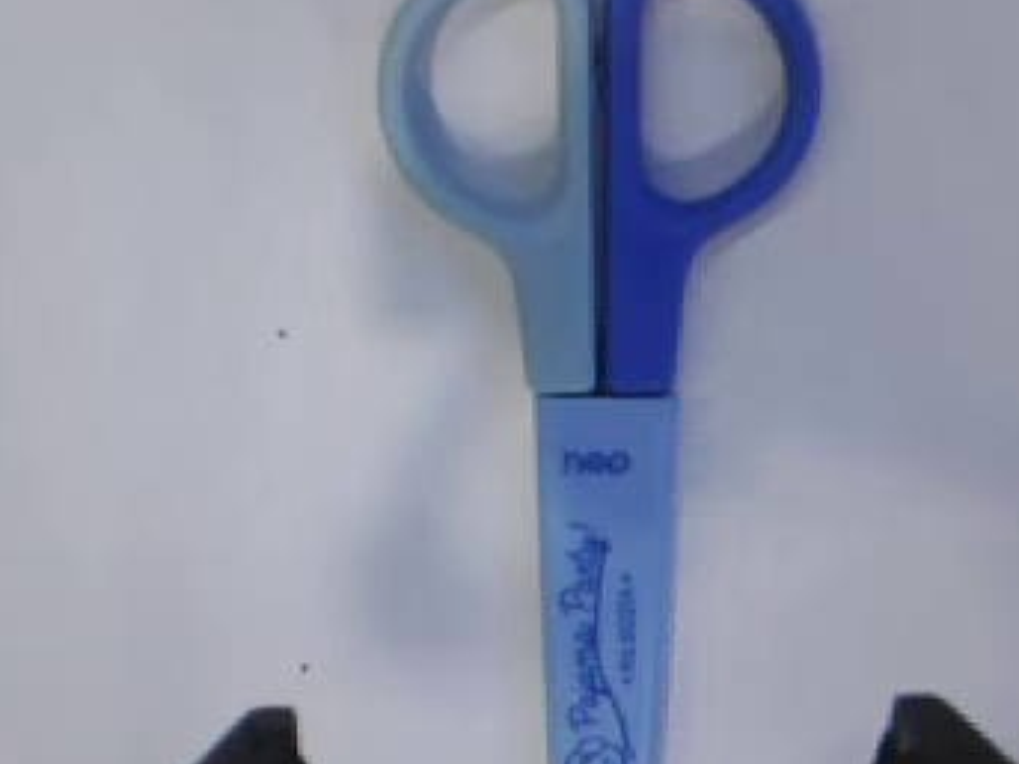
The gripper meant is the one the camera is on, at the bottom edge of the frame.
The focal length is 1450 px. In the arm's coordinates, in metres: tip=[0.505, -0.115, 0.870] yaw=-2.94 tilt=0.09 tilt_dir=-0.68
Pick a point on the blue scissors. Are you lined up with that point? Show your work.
Blue scissors: pixel (598, 254)
Spot straight below the gripper: (600, 437)
Gap right in the picture ≈ 0.000 m
Gap up in the picture ≈ 0.023 m
Picture right, in the arm's axes = (cos(yaw), sin(yaw)) = (cos(-2.94), sin(-2.94)) = (-0.980, -0.200)
Picture up, in the arm's axes = (-sin(yaw), cos(yaw)) = (0.200, -0.980)
Move = gap right · picture right + gap up · picture up = 0.000 · (-0.980, -0.200) + 0.023 · (0.200, -0.980) = (0.005, -0.023) m
Goal = tip + move = (0.505, -0.115) + (0.005, -0.023) = (0.510, -0.138) m
Length of the move = √(0.005² + (-0.023)²) = 0.024 m
Lined up (within 0.02 m)? 0.024 ≥ 0.02, so no
